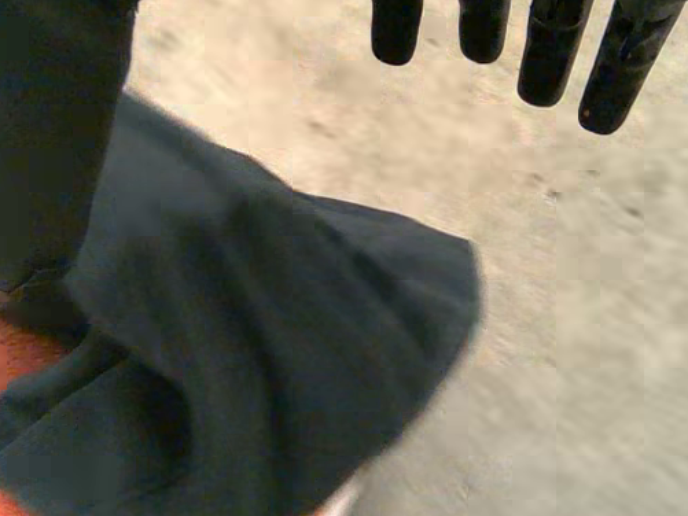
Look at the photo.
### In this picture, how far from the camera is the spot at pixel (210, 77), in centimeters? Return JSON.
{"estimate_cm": 60}

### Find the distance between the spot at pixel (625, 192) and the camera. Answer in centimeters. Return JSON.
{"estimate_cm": 49}

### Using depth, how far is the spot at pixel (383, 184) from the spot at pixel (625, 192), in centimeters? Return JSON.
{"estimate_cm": 23}

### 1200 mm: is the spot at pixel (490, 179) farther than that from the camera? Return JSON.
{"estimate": false}

